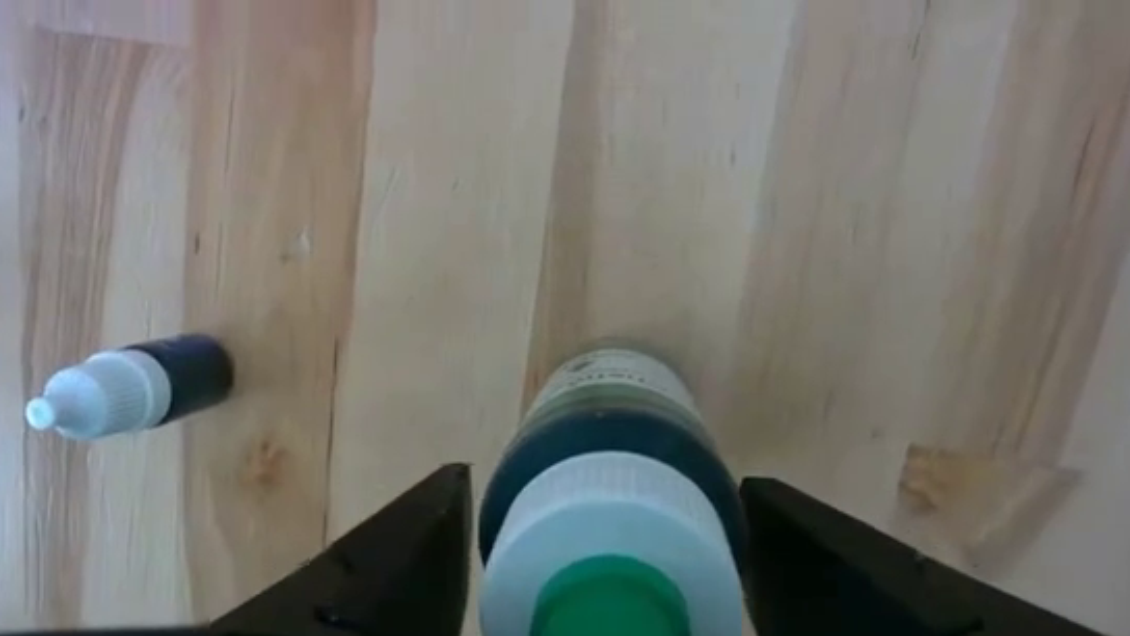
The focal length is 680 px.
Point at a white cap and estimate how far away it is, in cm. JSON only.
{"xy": [106, 395], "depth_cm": 13.1}
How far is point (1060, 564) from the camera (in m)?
0.159
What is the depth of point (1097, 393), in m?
0.150
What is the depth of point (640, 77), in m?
0.145
